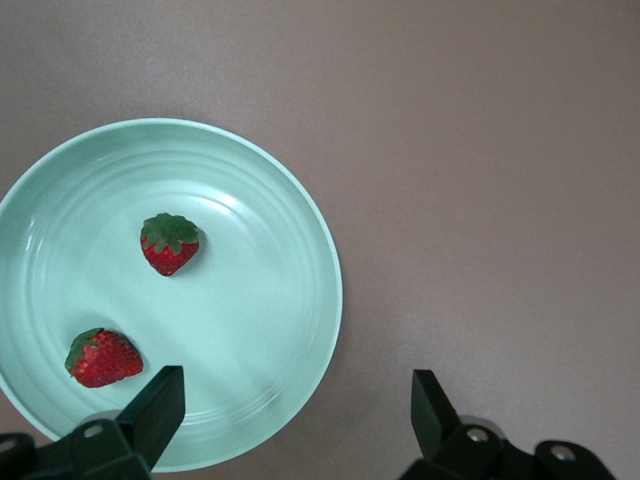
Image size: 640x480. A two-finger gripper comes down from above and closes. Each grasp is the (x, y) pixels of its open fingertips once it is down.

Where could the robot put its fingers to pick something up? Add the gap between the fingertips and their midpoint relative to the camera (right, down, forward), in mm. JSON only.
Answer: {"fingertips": [[130, 246], [217, 242]], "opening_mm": 50, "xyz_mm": [-87, 0, 227]}

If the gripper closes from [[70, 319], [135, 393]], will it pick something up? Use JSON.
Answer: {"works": true}

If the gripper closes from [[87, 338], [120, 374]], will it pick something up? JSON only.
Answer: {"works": false, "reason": "too_narrow"}

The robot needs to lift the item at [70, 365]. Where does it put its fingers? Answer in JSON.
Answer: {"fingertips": [[74, 382], [139, 330]]}

